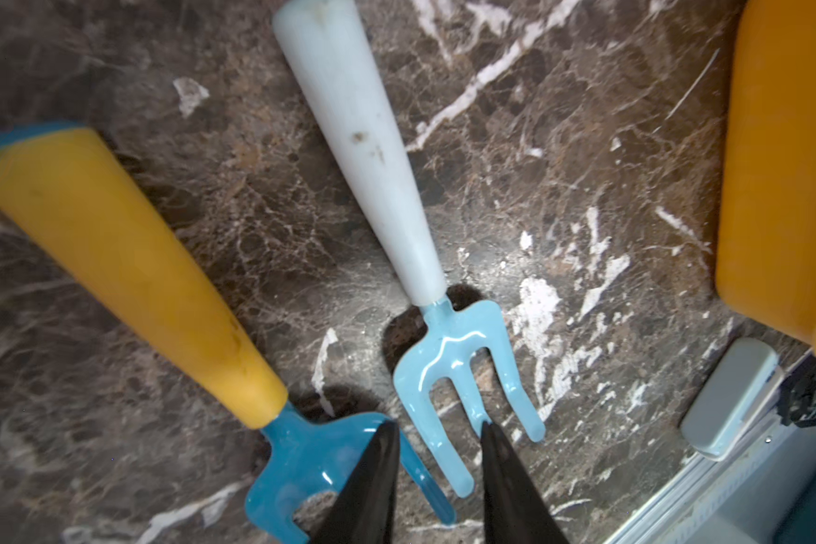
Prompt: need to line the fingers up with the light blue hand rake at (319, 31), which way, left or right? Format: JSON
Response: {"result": "left"}

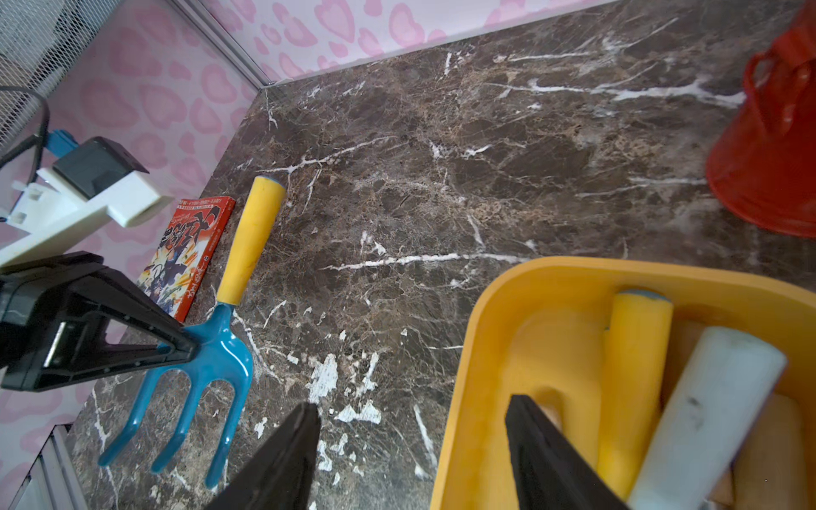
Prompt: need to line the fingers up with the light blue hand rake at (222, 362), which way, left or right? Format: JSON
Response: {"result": "left"}

